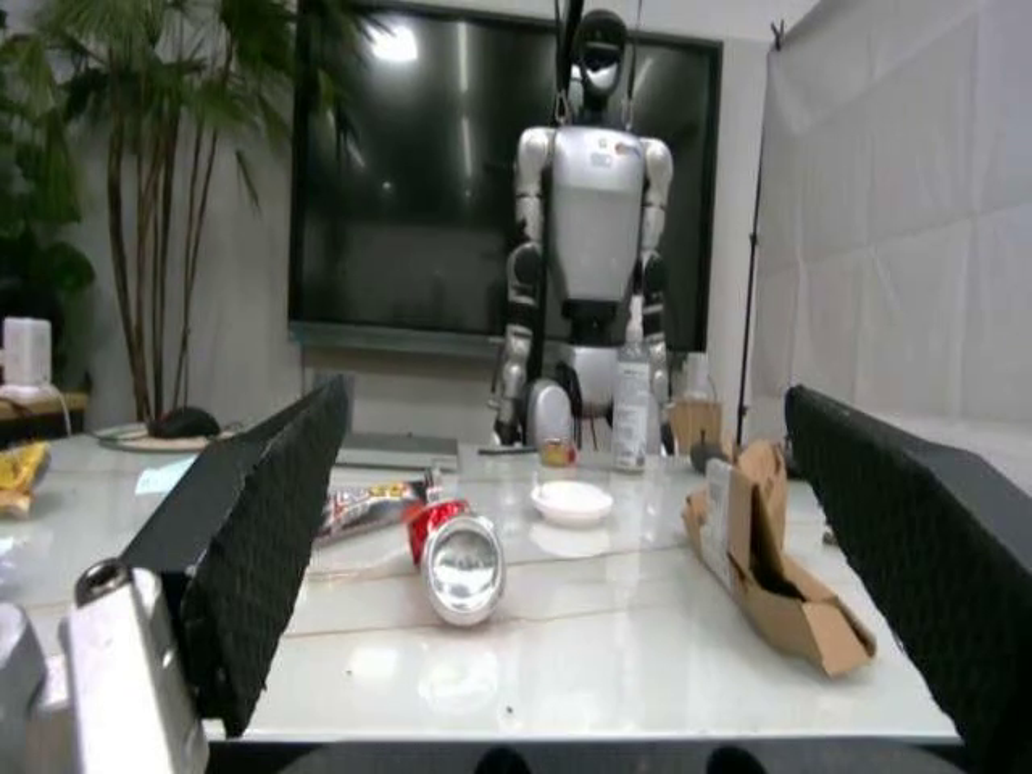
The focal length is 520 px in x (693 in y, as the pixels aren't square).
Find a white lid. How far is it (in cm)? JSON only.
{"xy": [573, 505], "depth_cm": 55.6}
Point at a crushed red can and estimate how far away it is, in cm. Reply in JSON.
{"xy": [460, 558], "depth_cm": 33.9}
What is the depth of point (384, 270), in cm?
242.3
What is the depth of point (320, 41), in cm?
238.1
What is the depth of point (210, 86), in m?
2.178
